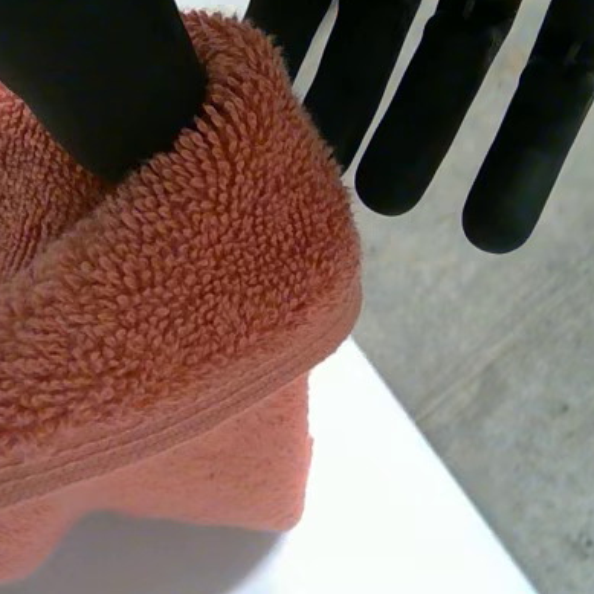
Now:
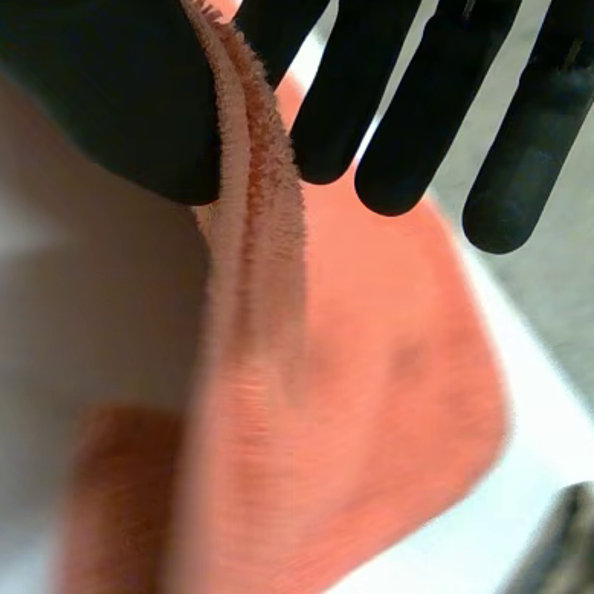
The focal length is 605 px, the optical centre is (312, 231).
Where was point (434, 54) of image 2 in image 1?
on the gripper
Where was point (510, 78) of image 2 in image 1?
out of view
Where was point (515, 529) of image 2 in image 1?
out of view
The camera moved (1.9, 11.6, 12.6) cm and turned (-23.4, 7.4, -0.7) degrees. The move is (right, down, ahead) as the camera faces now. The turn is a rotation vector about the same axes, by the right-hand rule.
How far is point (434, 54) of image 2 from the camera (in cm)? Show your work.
In image 1: it moves with the camera, so can't triangulate
Depth by eye ~ 13.0 cm
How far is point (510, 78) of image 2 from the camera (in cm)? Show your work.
In image 1: out of view, so can't triangulate
Depth by eye ~ 57.9 cm
